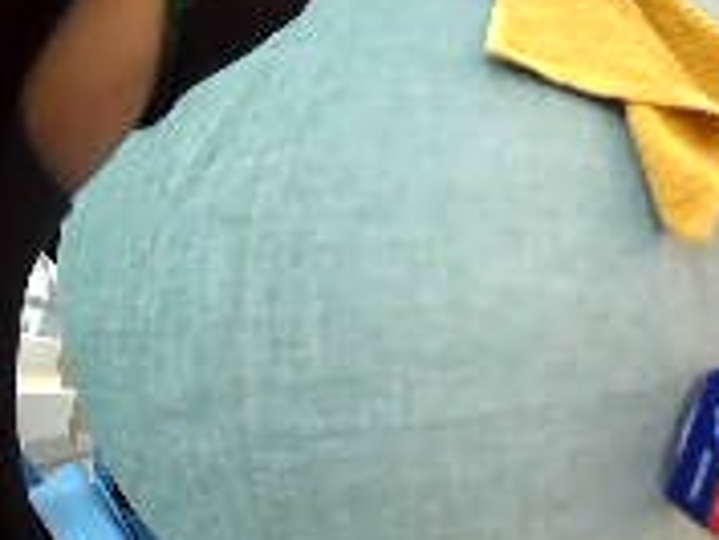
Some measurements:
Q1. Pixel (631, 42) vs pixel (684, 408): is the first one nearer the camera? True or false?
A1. false

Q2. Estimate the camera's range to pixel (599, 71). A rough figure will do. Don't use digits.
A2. one hundred thirty-nine millimetres

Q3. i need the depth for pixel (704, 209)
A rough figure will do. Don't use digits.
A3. one hundred eight millimetres

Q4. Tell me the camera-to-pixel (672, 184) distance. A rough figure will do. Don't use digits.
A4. one hundred sixteen millimetres

